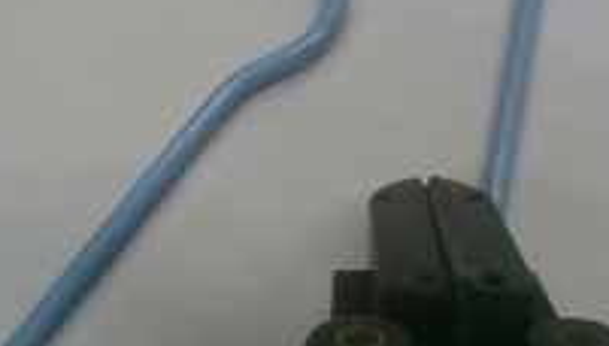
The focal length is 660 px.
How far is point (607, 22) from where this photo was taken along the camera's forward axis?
0.385 feet

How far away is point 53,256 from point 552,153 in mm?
90

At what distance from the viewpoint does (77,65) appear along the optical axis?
0.429 feet

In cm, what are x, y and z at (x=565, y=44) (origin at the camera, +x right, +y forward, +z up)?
(4.8, 11.7, 2.4)

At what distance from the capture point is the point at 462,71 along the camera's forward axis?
0.390 ft

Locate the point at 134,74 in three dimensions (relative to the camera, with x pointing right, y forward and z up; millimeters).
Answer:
(-31, 128, 18)

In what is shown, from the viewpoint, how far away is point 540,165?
11.2 cm

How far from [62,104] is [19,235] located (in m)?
0.03

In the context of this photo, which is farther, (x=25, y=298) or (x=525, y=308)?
(x=25, y=298)

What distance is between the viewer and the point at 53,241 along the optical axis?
121mm

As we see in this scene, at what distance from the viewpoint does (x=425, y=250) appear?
0.257 ft

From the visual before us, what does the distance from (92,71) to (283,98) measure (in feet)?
0.12

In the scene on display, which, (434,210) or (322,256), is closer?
(434,210)

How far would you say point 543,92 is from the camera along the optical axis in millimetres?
116

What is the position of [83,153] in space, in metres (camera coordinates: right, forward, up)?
(-0.040, 0.125, 0.003)

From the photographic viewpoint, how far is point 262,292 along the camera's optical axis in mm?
113

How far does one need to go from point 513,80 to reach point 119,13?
0.249ft

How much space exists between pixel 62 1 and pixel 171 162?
0.135 ft

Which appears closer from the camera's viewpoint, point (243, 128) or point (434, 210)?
point (434, 210)

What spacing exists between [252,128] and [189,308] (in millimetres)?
34

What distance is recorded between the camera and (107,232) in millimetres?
120
